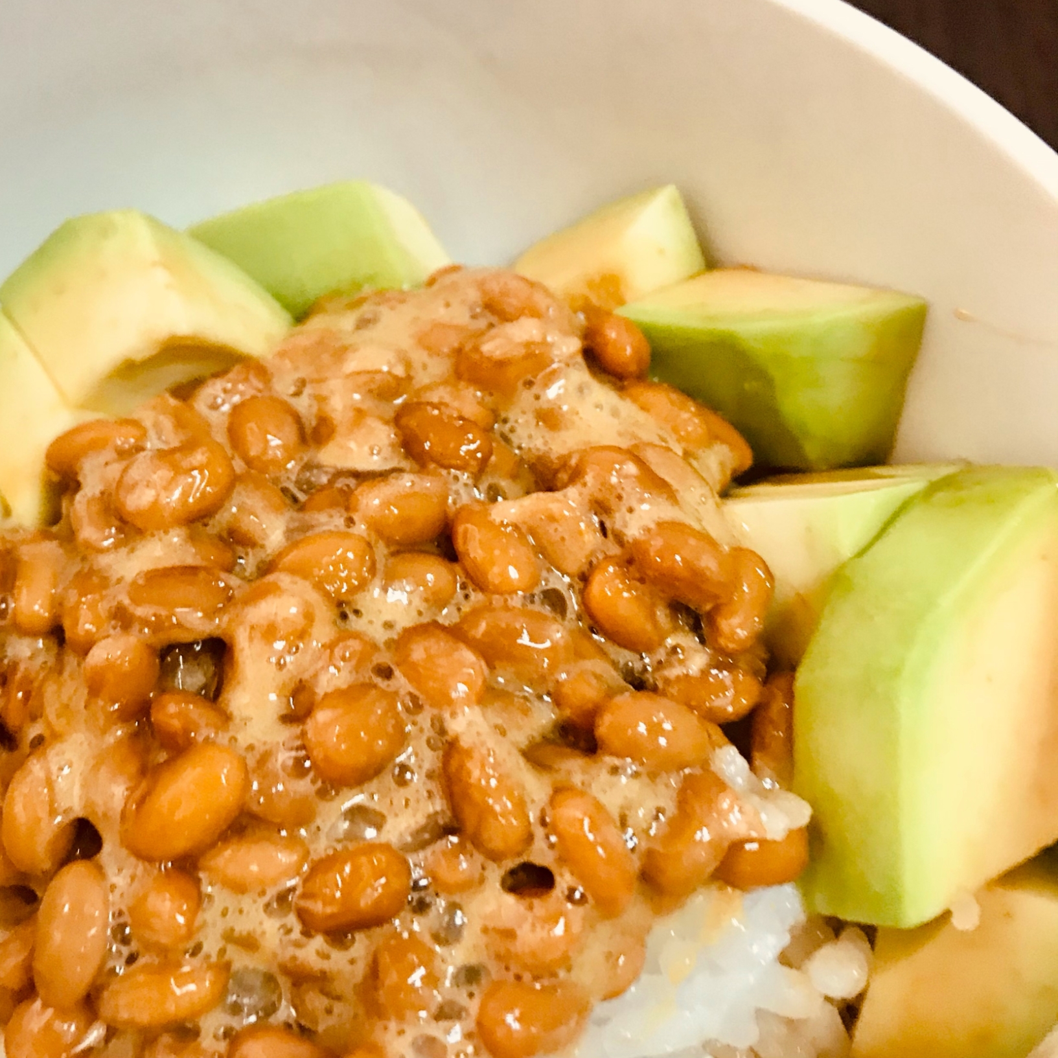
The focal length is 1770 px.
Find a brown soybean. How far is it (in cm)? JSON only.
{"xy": [70, 933], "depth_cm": 13.1}
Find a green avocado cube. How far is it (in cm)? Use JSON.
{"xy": [790, 359], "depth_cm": 15.2}
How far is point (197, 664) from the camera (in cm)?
14.4
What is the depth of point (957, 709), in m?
0.14
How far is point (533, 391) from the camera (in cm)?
15.5
